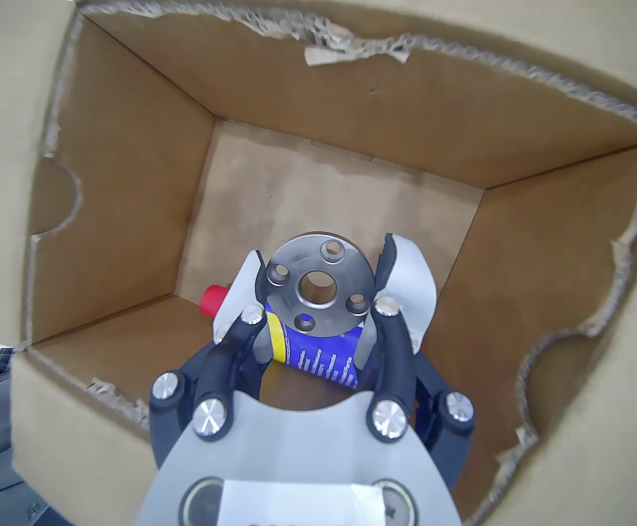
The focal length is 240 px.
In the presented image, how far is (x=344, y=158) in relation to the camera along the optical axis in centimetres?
23.4

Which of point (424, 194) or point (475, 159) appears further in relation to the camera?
point (424, 194)

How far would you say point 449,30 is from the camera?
0.268 ft

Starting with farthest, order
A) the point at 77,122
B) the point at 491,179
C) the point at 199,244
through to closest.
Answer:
the point at 199,244
the point at 491,179
the point at 77,122

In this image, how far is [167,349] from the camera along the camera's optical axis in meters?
0.20

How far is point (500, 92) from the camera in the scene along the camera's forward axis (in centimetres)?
9.4

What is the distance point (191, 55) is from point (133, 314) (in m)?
0.23

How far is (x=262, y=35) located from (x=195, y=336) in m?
0.24

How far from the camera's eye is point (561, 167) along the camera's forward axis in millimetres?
129

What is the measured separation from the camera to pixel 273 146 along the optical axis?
247mm

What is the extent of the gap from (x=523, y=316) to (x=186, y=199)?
11.92 inches

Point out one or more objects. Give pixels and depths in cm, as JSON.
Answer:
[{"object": "can", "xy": [319, 360], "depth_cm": 19.6}, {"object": "box", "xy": [349, 124], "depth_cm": 17.7}, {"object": "metal disc", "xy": [342, 282], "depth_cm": 11.2}, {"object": "red plastic cap", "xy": [212, 301], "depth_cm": 22.9}]

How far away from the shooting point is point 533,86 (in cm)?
8.4

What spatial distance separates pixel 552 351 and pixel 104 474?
10.44 inches

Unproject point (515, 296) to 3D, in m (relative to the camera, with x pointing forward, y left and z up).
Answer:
(0.137, -0.124, -0.026)

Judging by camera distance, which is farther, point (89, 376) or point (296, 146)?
point (296, 146)

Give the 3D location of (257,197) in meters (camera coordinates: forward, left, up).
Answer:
(0.256, 0.059, 0.060)

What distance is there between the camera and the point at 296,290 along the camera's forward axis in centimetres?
11.6
